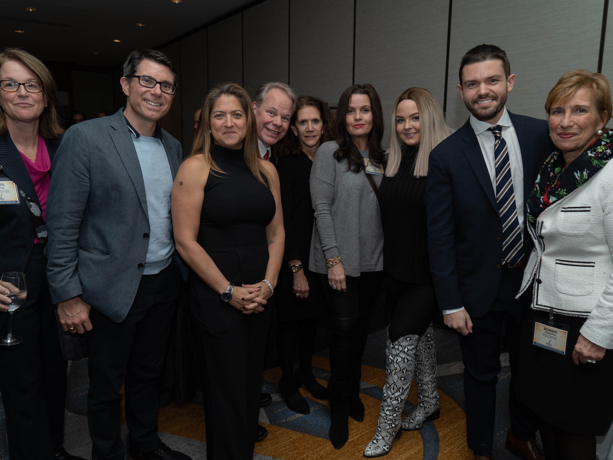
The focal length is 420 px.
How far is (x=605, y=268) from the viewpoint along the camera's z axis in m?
1.42

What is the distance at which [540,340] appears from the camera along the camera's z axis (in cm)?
157

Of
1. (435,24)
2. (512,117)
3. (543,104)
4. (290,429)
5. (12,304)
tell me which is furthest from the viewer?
(435,24)

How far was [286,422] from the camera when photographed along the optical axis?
2.34 m

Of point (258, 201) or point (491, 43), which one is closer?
point (258, 201)

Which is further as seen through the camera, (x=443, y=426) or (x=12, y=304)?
(x=443, y=426)

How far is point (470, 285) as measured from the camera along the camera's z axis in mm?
1797

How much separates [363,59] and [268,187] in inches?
126

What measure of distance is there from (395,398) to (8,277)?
174 cm

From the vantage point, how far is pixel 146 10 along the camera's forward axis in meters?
6.59

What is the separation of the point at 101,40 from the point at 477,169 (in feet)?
31.1

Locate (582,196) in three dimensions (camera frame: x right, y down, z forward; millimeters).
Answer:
(944, -114, 1431)

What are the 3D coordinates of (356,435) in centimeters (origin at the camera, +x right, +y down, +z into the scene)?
(26, 109, 222)

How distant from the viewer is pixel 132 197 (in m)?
1.62

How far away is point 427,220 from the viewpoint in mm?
1837

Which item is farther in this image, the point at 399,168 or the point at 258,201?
the point at 399,168

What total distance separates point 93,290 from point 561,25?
10.8 feet

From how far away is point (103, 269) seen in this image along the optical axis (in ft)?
5.28

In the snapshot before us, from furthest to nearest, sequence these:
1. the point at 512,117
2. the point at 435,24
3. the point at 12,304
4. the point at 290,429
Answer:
the point at 435,24, the point at 290,429, the point at 512,117, the point at 12,304

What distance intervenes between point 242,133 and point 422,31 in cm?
287

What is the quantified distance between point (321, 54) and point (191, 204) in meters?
4.03

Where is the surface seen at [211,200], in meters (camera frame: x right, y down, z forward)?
(-0.37, -0.11, 1.60)

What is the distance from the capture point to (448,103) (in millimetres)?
3693
